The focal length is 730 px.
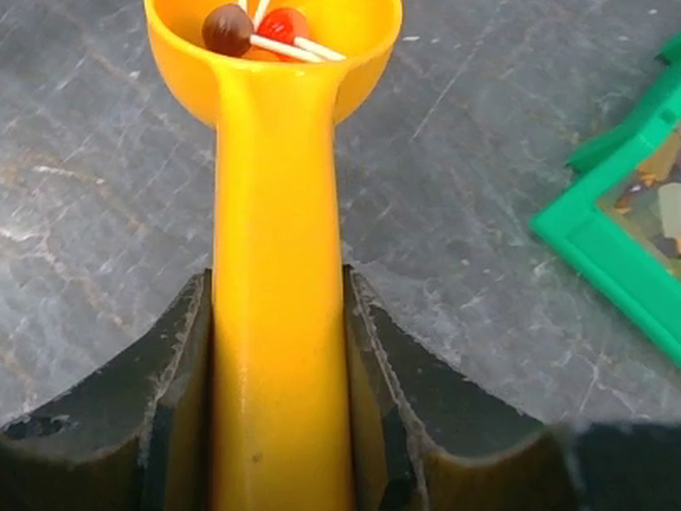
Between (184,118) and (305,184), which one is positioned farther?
(184,118)

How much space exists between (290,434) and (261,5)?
121mm

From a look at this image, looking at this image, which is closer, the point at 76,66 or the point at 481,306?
the point at 76,66

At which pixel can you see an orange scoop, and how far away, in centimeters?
[273,136], 13.5 centimeters

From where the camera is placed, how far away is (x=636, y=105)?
1.325 feet

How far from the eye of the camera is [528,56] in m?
0.397

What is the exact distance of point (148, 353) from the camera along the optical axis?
3.90 inches

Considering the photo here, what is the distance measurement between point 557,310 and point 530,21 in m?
0.158

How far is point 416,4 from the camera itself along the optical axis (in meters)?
0.387

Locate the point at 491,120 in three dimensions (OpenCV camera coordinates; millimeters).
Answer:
(79, -72, 387)

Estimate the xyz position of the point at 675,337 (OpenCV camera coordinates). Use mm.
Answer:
(156, 38, 355)

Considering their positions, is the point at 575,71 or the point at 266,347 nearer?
the point at 266,347

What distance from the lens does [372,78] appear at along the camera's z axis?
161mm

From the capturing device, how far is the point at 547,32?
1.318 feet

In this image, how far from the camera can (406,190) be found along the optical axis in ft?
1.218

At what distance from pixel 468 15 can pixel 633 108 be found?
0.342ft

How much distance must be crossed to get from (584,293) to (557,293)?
0.049 feet

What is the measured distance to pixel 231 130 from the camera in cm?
13.7
